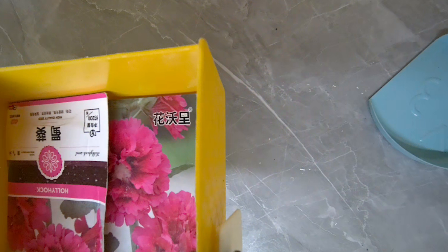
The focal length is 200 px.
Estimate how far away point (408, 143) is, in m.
0.258
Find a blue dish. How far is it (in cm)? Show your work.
Pixel: (439, 102)
Opposite edges: (430, 44), (430, 164)
Span in the image = 164 - 44 = 120 px
Physical span: about 14.2 cm
Distance from the camera = focal length * physical span / span in the image = 200 * 14.2 / 120 = 23.7 cm
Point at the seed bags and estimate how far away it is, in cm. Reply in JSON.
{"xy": [135, 178], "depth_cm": 15.6}
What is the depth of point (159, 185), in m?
0.153
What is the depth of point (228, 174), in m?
0.296
